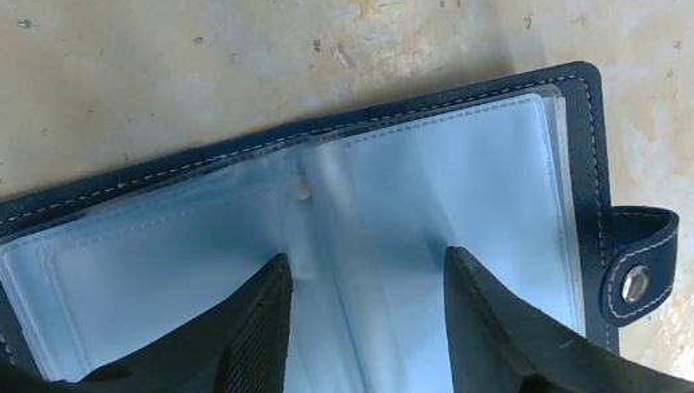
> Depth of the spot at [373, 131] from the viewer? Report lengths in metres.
0.139 metres
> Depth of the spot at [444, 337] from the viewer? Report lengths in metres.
0.157 metres
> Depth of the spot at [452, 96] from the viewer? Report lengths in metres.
0.143 metres
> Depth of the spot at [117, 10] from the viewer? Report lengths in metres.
0.130 metres
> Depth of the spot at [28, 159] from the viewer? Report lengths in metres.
0.133 metres
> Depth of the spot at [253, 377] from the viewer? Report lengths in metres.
0.094 metres
